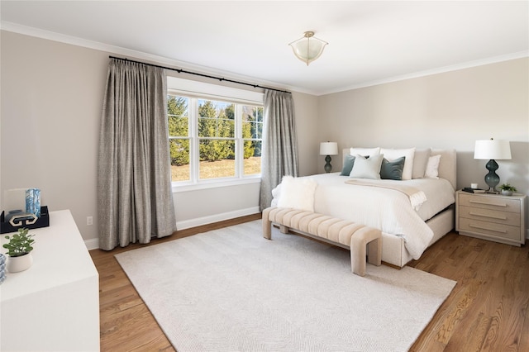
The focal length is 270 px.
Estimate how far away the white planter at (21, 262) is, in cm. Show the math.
Edge pixels: (6, 266), (32, 261)
Real size ≈ 10.7 cm
Size in pixels = √((32 − 6)² + (266 − 261)²) = 26 px
Depth = focal length × real size ÷ size in pixels = 270 × 10.7 ÷ 26 = 111.1 cm
